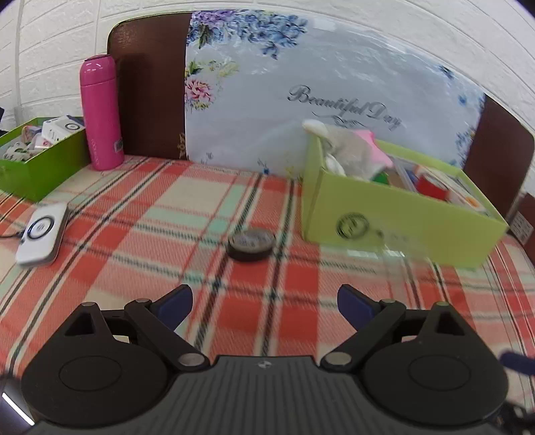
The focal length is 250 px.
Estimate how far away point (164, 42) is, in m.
0.28
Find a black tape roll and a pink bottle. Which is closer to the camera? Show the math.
Black tape roll: at (251, 246), depth ≈ 23.1 cm
Pink bottle: at (102, 114), depth ≈ 30.3 cm
Compare the depths: 23.1 < 30.3
Closer: black tape roll
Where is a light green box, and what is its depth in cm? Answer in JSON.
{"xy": [395, 231], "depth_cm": 24.4}
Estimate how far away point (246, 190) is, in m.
0.34
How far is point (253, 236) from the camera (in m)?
0.24
